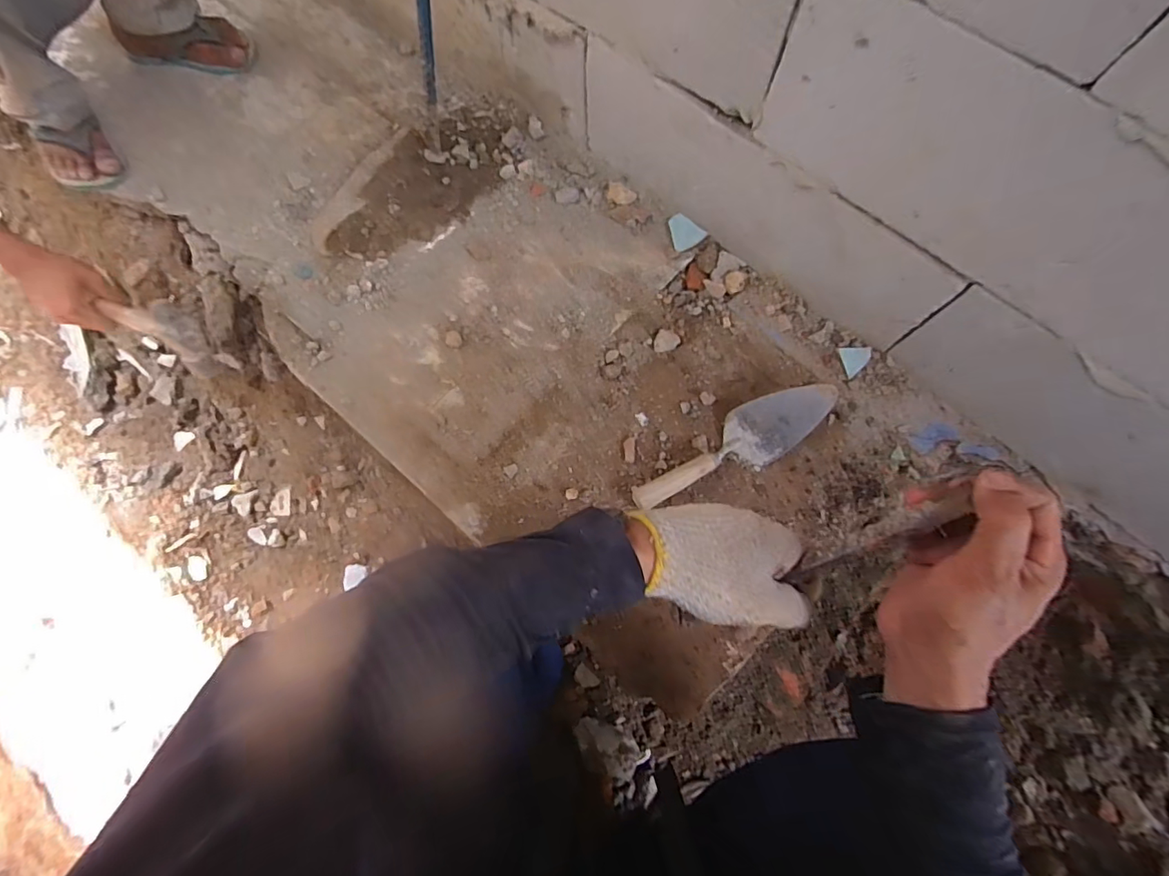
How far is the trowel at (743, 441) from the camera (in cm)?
72.1
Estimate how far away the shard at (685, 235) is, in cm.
84.8
